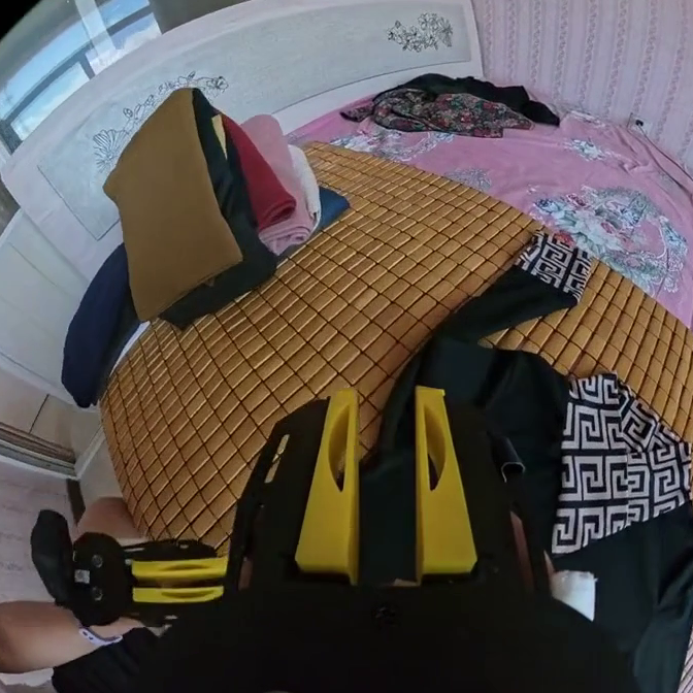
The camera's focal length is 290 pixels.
estimated depth of the surface at (219, 155) - 13 in
foreground pick, the surface at (304, 452) vs the surface at (627, 462) - the surface at (304, 452)
the surface at (384, 217) depth (from camera) - 19 in
distance from camera to the surface at (594, 366) - 10 in
range to the surface at (546, 340) - 12 in
camera range to the surface at (459, 262) - 15 in
